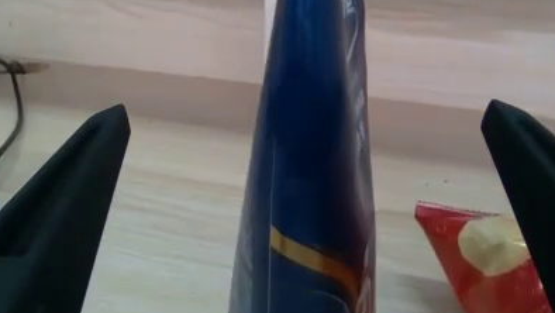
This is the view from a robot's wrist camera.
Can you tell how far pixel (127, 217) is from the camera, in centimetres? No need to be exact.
31 centimetres
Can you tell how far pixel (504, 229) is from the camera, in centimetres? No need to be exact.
22 centimetres
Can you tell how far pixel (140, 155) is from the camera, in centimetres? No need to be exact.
39 centimetres
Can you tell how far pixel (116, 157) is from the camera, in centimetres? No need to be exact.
11 centimetres
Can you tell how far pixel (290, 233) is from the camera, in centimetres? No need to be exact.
11 centimetres
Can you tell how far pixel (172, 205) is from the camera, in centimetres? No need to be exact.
32 centimetres
